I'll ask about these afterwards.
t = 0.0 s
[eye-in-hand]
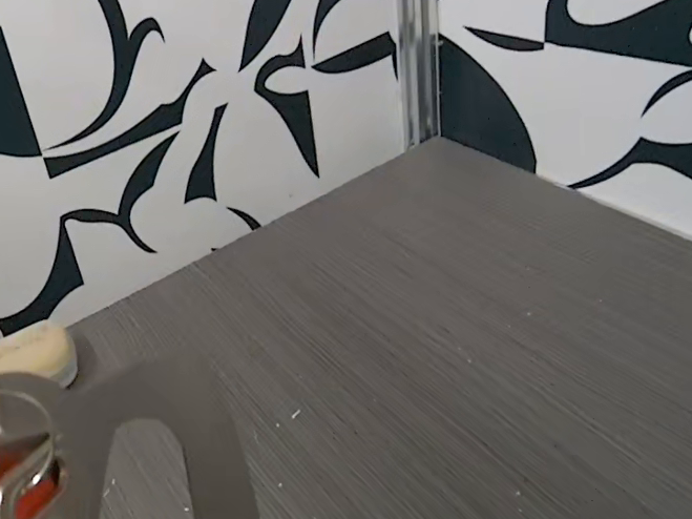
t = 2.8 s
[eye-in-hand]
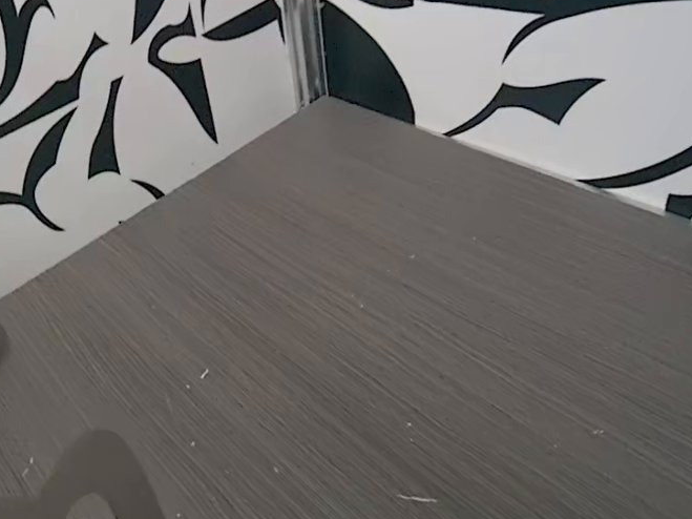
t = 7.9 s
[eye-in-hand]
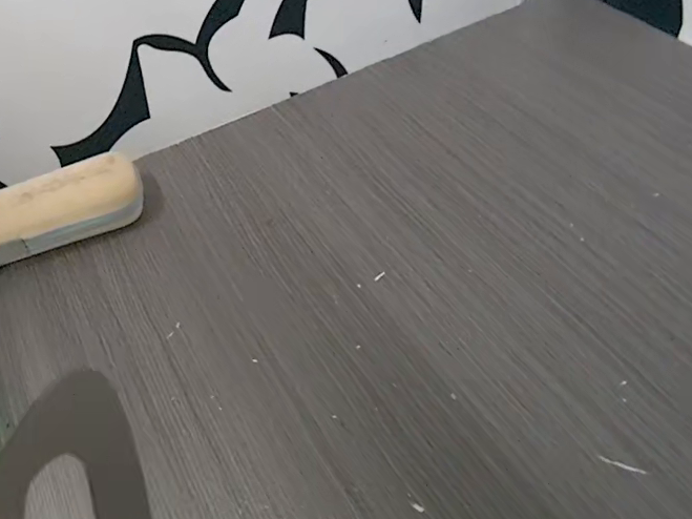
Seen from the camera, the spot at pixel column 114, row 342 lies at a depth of 53.2cm.
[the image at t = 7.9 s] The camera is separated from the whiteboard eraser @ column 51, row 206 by 58.4cm.
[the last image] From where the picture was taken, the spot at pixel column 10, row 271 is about 58.3cm away.
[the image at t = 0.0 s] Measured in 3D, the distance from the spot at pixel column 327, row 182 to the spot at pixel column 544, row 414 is 43.9cm.
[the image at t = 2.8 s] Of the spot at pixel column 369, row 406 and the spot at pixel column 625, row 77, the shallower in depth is the spot at pixel column 369, row 406.
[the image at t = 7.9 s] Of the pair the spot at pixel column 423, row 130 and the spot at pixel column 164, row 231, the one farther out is the spot at pixel column 423, row 130.
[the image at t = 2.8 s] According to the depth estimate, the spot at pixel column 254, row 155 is 85.6cm from the camera.
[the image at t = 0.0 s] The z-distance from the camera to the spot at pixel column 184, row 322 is 70.5cm.
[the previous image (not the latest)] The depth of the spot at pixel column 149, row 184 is 86.1cm.
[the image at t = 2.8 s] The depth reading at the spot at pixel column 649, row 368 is 58.8cm.
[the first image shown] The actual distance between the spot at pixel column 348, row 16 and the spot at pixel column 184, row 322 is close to 40.5cm.
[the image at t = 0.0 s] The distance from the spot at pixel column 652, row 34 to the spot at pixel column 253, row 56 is 36.5cm.
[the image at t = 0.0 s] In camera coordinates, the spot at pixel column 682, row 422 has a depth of 59.3cm.
